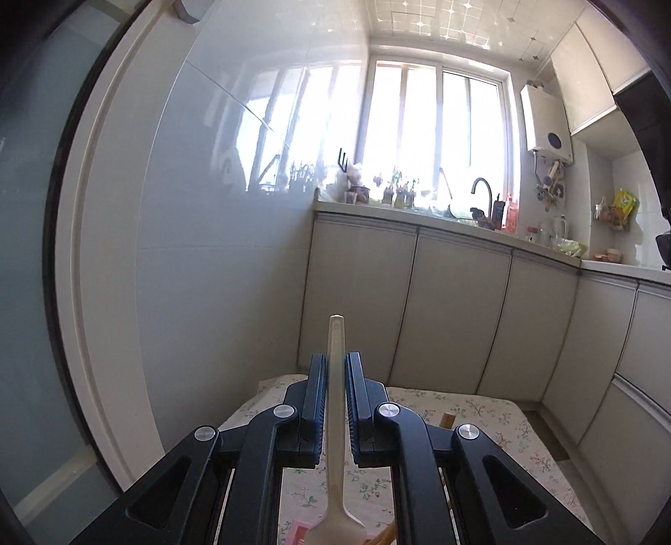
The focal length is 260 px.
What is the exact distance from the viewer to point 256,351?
0.697 m

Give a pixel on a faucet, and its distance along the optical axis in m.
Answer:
[490,201], 1.164 m

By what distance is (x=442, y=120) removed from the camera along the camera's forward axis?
1.369 metres

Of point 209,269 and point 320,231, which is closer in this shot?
point 209,269

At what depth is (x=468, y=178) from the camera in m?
1.395

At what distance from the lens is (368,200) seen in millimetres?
1496

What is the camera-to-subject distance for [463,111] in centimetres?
131.5

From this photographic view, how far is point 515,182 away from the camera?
126.8cm

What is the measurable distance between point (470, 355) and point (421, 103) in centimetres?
166.1

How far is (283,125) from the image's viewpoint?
1.878 feet

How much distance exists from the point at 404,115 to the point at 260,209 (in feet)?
4.846

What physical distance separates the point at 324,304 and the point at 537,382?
105.4 cm

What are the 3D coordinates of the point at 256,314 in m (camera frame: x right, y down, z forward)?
(-0.217, 0.054, 0.671)

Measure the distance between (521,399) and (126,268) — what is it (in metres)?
1.379

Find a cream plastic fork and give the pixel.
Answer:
(336, 403)

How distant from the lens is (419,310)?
950 mm

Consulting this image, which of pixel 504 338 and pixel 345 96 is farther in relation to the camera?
pixel 345 96

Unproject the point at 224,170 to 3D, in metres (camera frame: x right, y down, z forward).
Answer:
(-0.211, -0.234, 0.416)

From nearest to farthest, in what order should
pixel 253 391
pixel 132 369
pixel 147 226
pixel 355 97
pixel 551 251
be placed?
pixel 132 369 → pixel 147 226 → pixel 253 391 → pixel 551 251 → pixel 355 97
